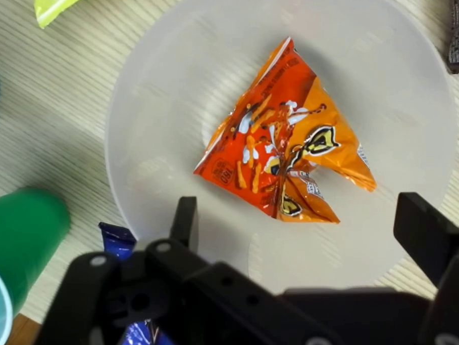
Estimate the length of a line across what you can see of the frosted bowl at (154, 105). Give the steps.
Physical span: about 19.8 cm
Edges: (105, 141), (456, 141)
Span in pixels = 456 - 105 = 351 px
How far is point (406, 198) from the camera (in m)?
0.149
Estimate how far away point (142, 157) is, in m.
0.247
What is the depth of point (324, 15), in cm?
21.6
